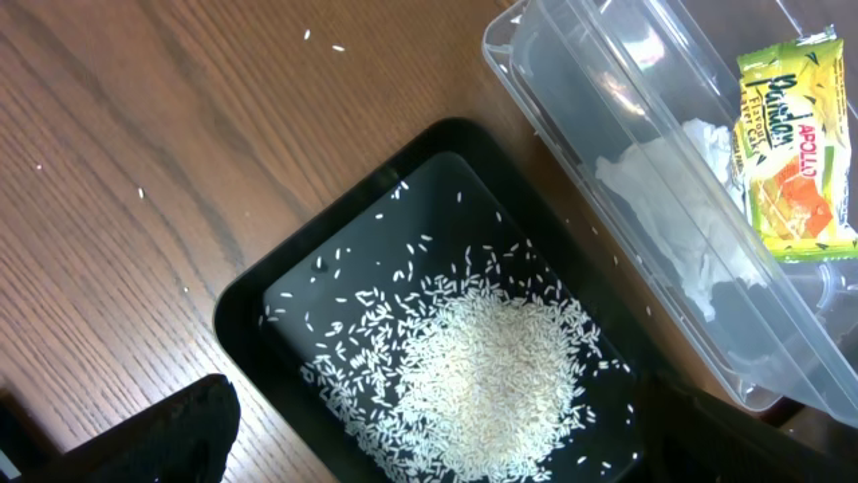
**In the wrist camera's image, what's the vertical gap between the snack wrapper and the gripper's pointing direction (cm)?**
1.9 cm up

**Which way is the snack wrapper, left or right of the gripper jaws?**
right

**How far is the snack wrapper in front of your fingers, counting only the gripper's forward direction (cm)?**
18.7 cm

